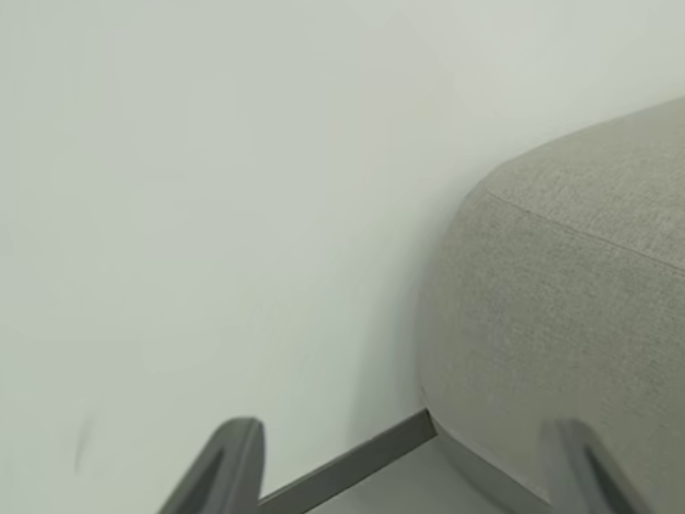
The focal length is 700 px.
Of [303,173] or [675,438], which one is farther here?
[303,173]

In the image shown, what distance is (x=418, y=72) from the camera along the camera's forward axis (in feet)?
1.824

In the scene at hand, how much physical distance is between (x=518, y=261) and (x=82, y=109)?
0.981 feet

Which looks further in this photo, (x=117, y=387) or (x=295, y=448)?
(x=295, y=448)

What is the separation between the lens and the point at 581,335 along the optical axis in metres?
0.466

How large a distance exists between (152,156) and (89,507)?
271mm

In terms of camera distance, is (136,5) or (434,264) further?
(434,264)

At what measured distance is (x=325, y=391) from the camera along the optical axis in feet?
2.098

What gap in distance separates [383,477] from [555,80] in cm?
42.9

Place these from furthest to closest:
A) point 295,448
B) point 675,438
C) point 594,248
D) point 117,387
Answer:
point 295,448 → point 117,387 → point 594,248 → point 675,438

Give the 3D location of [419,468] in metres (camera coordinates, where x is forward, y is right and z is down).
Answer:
(0.732, 0.083, 0.228)

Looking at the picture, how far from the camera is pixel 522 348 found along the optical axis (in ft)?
1.675

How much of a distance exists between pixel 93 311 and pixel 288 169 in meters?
0.164

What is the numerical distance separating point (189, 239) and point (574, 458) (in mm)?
431

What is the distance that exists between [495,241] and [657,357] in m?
0.152

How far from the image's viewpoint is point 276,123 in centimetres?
50.3

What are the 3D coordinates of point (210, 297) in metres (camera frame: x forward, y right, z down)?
(0.526, -0.094, 0.031)

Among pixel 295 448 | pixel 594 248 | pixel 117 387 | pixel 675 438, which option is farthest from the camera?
pixel 295 448

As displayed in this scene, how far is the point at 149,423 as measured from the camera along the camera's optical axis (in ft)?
1.758

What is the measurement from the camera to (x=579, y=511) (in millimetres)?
82

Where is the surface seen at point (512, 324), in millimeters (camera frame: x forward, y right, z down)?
(516, 128, 51)

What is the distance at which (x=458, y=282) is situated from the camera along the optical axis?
56.3 centimetres

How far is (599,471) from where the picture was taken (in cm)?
8.6
